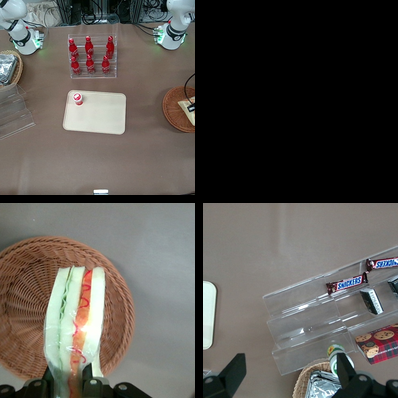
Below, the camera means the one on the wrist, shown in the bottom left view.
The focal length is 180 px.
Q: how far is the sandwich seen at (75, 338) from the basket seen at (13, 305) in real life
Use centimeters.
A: 27.7 centimeters
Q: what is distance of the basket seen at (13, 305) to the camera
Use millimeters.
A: Its depth is about 365 millimeters.
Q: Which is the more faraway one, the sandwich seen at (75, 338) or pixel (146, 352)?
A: Probably pixel (146, 352).
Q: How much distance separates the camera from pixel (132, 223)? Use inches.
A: Roughly 12.9 inches.
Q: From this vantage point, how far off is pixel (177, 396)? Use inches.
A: Roughly 16.6 inches from the viewpoint.
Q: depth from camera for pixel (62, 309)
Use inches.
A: 5.5 inches, roughly.
